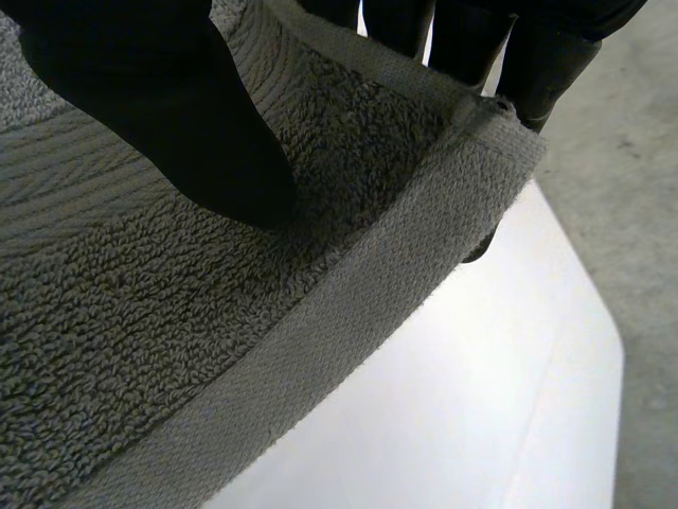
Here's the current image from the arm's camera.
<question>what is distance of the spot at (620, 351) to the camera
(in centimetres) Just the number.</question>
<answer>54.4</answer>
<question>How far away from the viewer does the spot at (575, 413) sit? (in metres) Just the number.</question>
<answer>0.411</answer>
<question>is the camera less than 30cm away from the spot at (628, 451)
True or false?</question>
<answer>False</answer>
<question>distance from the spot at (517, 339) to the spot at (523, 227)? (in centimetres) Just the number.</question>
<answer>16.0</answer>
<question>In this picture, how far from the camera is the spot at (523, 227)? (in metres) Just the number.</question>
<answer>0.492</answer>
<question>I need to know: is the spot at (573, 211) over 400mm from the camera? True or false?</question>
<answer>True</answer>
